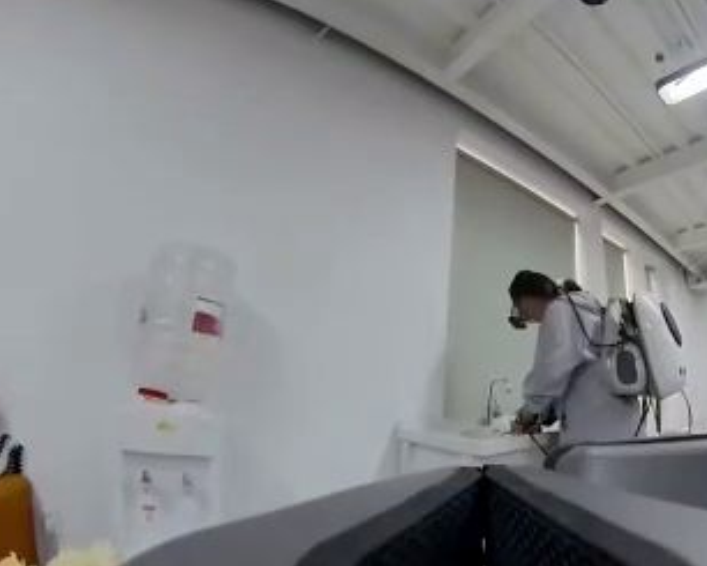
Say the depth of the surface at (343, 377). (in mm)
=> 1523mm
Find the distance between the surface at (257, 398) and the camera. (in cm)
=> 137.5cm
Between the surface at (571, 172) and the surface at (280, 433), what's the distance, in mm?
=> 2661mm
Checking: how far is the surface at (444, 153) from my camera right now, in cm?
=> 205.0cm
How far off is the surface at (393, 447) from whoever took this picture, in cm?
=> 152.3cm
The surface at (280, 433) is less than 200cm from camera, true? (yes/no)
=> yes
